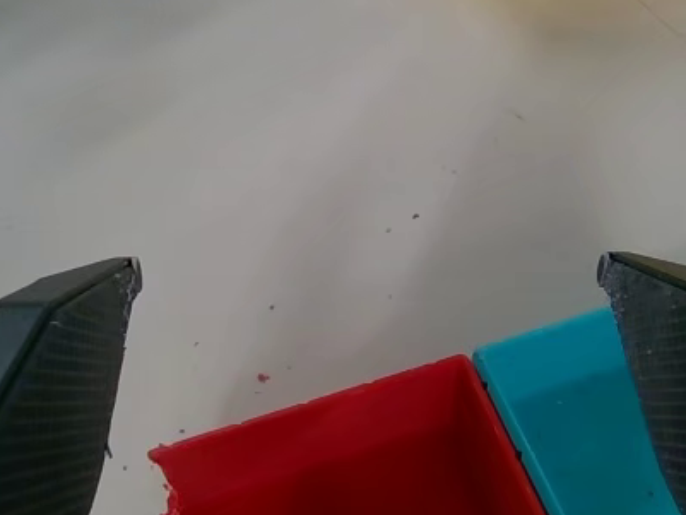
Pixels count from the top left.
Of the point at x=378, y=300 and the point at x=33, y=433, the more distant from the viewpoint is the point at x=378, y=300.
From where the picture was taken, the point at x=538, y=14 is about 0.292 m away.
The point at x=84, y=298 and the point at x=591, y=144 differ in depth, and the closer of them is the point at x=84, y=298.
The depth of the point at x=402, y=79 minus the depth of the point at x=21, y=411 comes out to 0.204 m.
